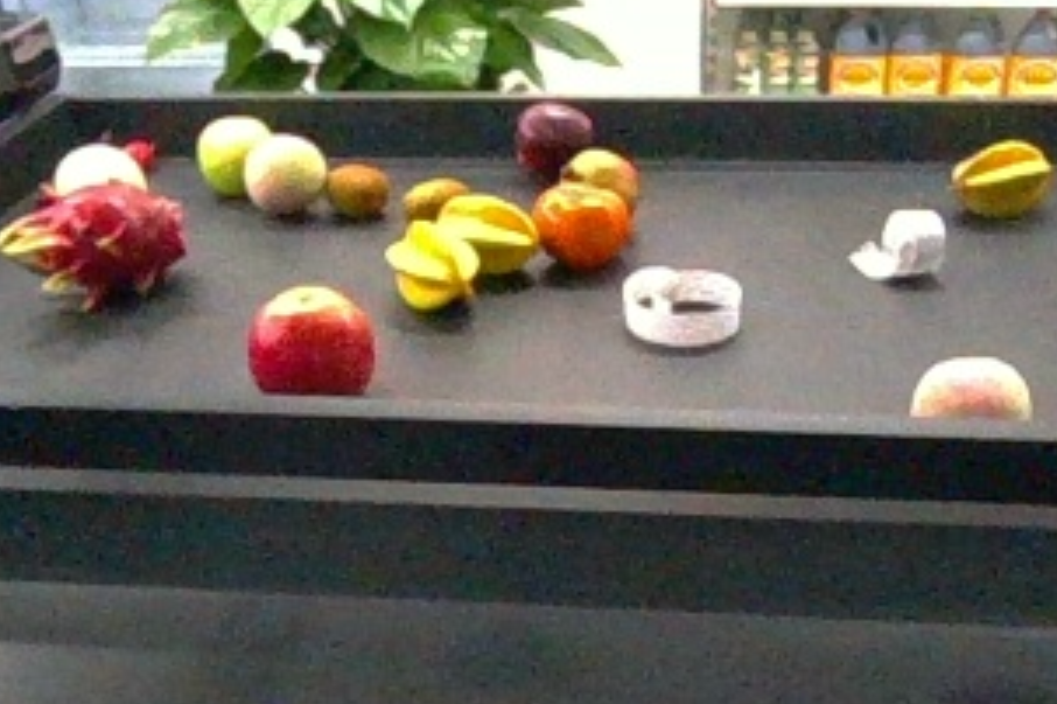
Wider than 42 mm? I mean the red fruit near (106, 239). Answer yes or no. Yes
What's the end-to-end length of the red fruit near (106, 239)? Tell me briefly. I'd guess 140 mm.
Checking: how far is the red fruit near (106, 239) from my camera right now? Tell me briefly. It's about 1214 mm away.
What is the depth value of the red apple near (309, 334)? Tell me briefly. 1037 mm from the camera.
